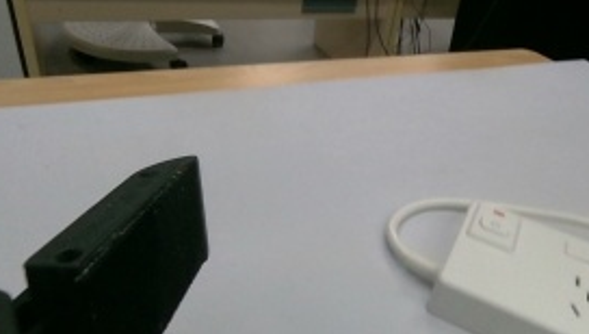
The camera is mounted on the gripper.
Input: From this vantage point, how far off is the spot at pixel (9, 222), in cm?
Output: 29 centimetres
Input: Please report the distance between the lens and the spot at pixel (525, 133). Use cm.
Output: 44 centimetres
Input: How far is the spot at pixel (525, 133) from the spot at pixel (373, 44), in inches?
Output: 51 inches
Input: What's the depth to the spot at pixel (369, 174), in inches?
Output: 14 inches
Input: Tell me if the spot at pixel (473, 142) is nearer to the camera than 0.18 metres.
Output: No
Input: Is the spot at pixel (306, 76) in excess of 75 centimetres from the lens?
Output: No
